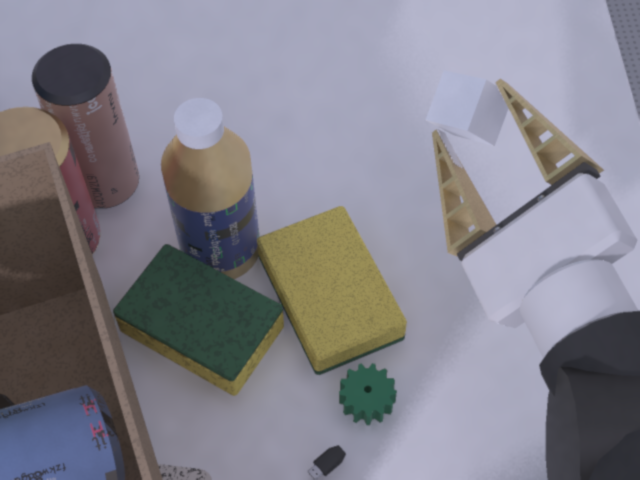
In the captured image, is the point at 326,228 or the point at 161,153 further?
the point at 161,153

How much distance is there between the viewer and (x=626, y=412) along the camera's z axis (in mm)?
564

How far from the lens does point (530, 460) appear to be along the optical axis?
729mm

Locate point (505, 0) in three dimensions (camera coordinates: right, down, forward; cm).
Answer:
(15.8, -20.4, 94.0)

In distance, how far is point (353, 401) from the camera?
0.73 m

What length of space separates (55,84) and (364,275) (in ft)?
0.81

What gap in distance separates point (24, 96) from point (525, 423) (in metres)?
0.47

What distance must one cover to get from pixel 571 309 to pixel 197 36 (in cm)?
44.3

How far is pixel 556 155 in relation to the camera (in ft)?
2.25

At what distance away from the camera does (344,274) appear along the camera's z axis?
2.536 feet

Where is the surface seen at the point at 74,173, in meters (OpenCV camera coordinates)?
(-0.164, -0.045, 0.738)

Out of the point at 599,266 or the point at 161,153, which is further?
the point at 161,153

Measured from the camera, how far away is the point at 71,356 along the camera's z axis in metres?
0.77

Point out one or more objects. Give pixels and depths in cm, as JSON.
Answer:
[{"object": "plug", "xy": [327, 462], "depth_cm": 72.4}, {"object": "gear", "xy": [367, 394], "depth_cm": 73.7}]

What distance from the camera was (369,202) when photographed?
836 mm

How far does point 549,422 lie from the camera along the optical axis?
63.5 centimetres

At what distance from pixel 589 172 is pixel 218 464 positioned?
0.30 m

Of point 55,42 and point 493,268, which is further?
point 55,42
